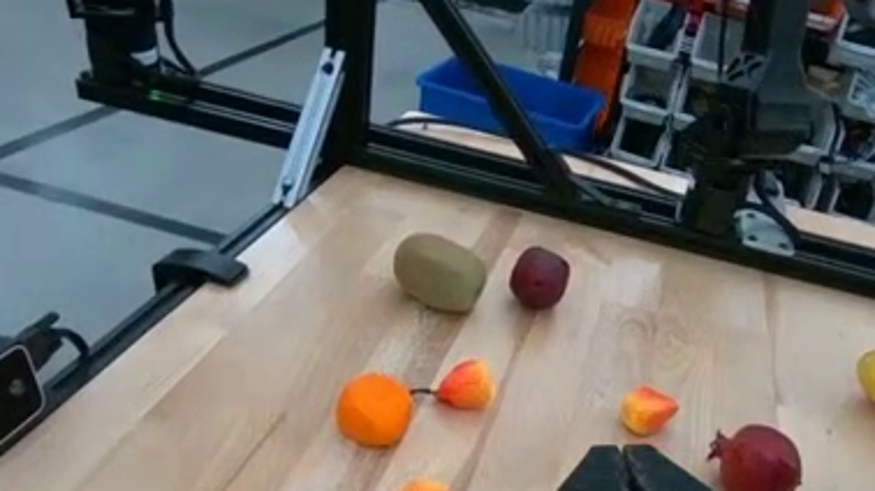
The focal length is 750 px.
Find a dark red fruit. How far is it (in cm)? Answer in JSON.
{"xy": [538, 274], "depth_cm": 56.5}
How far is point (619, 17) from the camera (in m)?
2.482
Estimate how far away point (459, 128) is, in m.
0.841
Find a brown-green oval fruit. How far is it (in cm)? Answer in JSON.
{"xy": [436, 265], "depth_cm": 54.3}
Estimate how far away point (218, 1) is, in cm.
355.3
